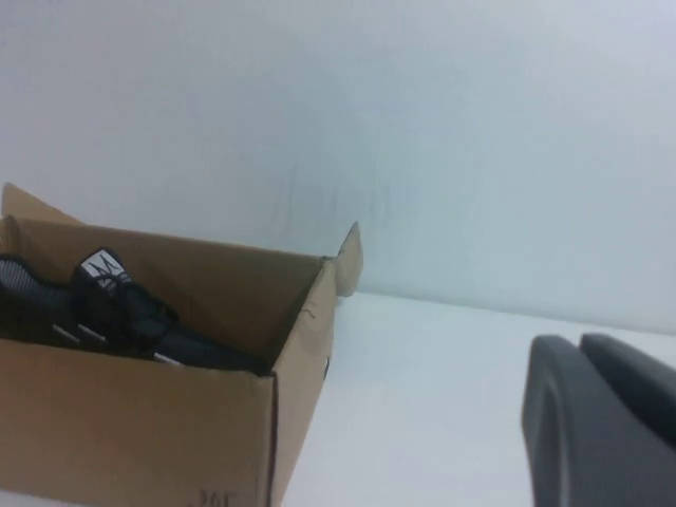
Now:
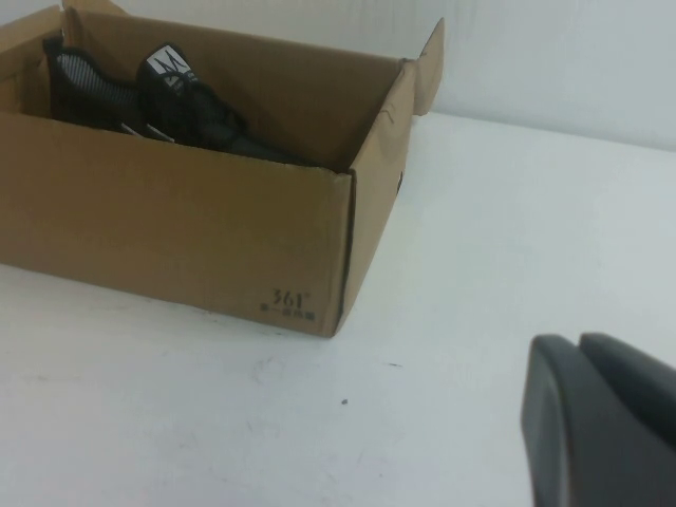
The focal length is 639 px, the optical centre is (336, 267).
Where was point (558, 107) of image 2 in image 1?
[469, 286]
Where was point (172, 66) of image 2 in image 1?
[106, 268]
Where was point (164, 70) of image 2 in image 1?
[98, 273]
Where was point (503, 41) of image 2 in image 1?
[414, 231]
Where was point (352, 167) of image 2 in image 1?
[274, 369]
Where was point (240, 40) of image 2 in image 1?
[172, 242]
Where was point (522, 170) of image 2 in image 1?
[441, 346]
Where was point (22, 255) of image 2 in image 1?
out of view
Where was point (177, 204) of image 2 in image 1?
[104, 410]
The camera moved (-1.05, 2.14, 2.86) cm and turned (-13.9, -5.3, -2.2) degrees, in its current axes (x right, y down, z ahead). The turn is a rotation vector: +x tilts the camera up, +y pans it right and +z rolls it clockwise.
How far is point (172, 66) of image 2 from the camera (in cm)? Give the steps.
Same point in image 1: (106, 268)
Lens distortion: small
Corrected for the turn = (106, 268) rotated by (13.9, 5.3, 2.2) degrees = (168, 104)
Parallax in y = 104 - 66 = 38 px
Pixels from centre = 104 - 267 = -163 px
Depth = (focal length * move down - pixels from centre * move ahead) / parallax = (639 * 2.14 - (-163) * 2.86) / 38 = (1367.46 - (-466.18)) / 38 = 1833.64 / 38 = 48.3 cm
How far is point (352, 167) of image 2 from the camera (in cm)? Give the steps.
Same point in image 1: (274, 369)
Lens distortion: small
Corrected for the turn = (274, 369) rotated by (13.9, 5.3, 2.2) degrees = (333, 212)
Parallax in y = 212 - 167 = 45 px
Pixels from centre = 212 - 267 = -55 px
Depth = (focal length * move down - pixels from centre * move ahead) / parallax = (639 * 2.14 - (-55) * 2.86) / 45 = (1367.46 - (-157.3)) / 45 = 1524.76 / 45 = 33.9 cm
